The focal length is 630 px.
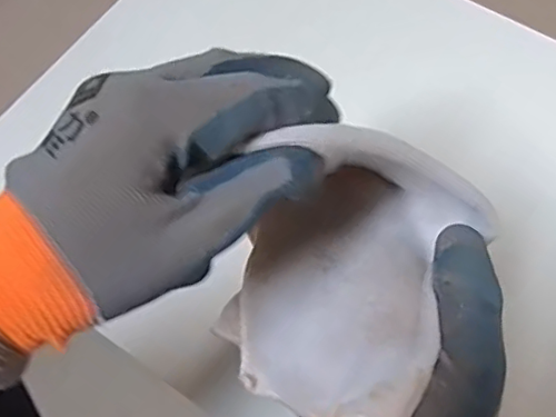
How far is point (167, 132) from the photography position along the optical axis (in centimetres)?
20.4

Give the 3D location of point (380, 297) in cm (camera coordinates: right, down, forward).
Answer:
(4.9, 4.3, 30.2)

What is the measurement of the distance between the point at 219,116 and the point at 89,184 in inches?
1.79

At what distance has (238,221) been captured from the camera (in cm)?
21.6

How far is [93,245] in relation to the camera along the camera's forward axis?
204 millimetres

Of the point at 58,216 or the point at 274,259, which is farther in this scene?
the point at 274,259

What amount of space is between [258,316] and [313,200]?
0.07m

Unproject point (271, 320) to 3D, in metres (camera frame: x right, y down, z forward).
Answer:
(-0.003, 0.059, 0.339)

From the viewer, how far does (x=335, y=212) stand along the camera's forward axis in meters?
0.34

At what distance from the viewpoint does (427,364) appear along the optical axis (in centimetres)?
26.8

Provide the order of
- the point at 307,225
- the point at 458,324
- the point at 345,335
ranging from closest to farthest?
the point at 458,324 → the point at 345,335 → the point at 307,225

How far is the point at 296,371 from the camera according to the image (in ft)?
1.04

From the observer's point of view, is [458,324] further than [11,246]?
Yes

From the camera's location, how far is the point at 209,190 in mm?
218

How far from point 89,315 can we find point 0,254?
3.2 centimetres

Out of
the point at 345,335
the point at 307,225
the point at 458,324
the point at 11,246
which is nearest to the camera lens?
the point at 11,246

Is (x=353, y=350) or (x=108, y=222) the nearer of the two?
(x=108, y=222)

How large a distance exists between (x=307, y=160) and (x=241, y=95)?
3.7 cm

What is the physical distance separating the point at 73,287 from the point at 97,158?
40 millimetres

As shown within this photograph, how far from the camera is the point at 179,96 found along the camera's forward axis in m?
0.20

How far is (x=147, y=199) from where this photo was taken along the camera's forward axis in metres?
0.20

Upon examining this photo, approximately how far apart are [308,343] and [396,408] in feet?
0.21

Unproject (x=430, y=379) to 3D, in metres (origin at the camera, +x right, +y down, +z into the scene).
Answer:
(0.066, 0.074, 0.272)
